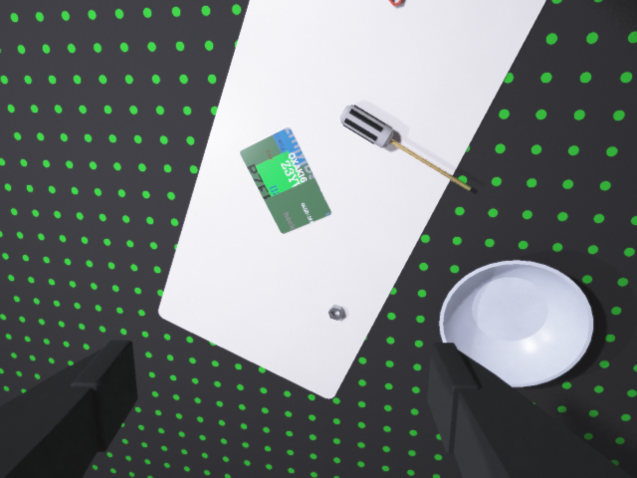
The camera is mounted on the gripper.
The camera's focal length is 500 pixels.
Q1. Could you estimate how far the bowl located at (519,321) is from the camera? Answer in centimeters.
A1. 44.7 centimeters

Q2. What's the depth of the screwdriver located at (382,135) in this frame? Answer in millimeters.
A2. 402 millimeters

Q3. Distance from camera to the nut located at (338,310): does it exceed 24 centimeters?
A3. yes

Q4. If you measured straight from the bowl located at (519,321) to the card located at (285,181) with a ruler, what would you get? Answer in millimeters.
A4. 242 millimeters

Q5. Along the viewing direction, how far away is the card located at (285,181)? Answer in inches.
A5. 17.8 inches

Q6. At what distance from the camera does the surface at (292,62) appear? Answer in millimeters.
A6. 415 millimeters

